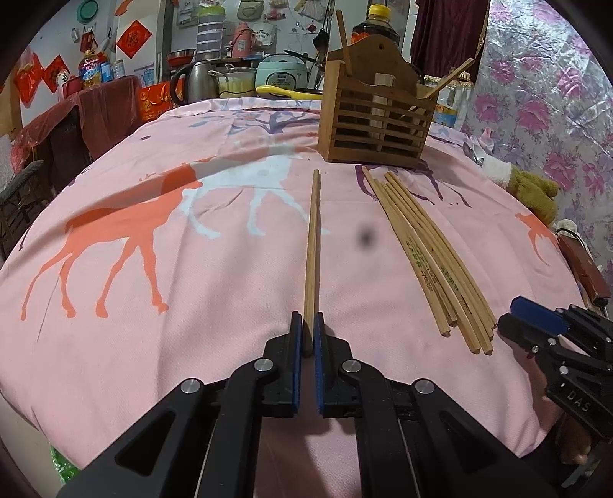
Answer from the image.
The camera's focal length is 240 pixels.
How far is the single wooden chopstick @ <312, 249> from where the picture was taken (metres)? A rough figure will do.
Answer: ~0.17 metres
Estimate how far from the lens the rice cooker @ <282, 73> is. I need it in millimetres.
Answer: ~681 millimetres
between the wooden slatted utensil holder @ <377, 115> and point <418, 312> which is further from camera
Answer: The wooden slatted utensil holder @ <377, 115>
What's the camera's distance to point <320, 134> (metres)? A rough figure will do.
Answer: ~0.30 metres
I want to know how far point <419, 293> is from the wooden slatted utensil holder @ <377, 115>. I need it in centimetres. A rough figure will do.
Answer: ~22 centimetres
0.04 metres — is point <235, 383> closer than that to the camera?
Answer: No
